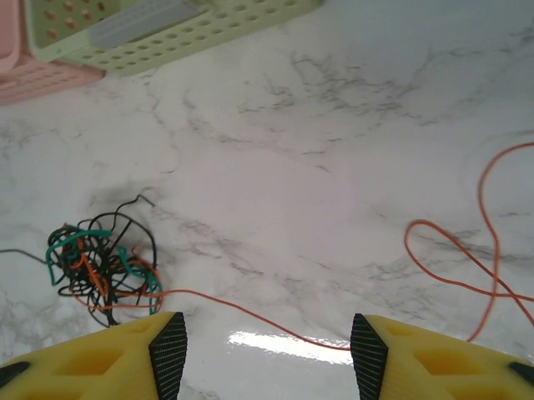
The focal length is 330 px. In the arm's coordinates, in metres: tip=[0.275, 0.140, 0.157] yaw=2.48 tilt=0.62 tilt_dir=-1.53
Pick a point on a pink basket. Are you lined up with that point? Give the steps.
Pink basket: pixel (27, 78)
Going straight down, the gripper lands at: (360, 254)
Offset right in the image ≈ -0.286 m
Offset up in the image ≈ 0.150 m
Image right, in the arm's axes = (cos(yaw), sin(yaw)) = (cos(2.48), sin(2.48)) = (-0.789, 0.614)
Image up, in the arm's axes = (-sin(yaw), cos(yaw)) = (-0.614, -0.789)
Move = offset right * image right + offset up * image up = -0.286 * (-0.789, 0.614) + 0.150 * (-0.614, -0.789) = (0.134, -0.294) m
Target = tip + move = (0.275, 0.140) + (0.134, -0.294) = (0.409, -0.154) m
Distance to move = sqrt(0.134^2 + (-0.294)^2) = 0.323 m
Lined up (within 0.02 m)? 0.323 >= 0.02, so no
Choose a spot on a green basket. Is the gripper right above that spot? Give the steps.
Green basket: pixel (121, 37)
Going straight down, the gripper lands at: (360, 254)
Offset right in the image ≈ -0.137 m
Offset up in the image ≈ 0.144 m
Image right, in the arm's axes = (cos(yaw), sin(yaw)) = (cos(2.48), sin(2.48)) = (-0.789, 0.614)
Image up, in the arm's axes = (-sin(yaw), cos(yaw)) = (-0.614, -0.789)
Move = offset right * image right + offset up * image up = -0.137 * (-0.789, 0.614) + 0.144 * (-0.614, -0.789) = (0.020, -0.198) m
Target = tip + move = (0.275, 0.140) + (0.020, -0.198) = (0.295, -0.058) m
Distance to move = sqrt(0.020^2 + (-0.198)^2) = 0.199 m
Lined up (within 0.02 m)? 0.199 >= 0.02, so no
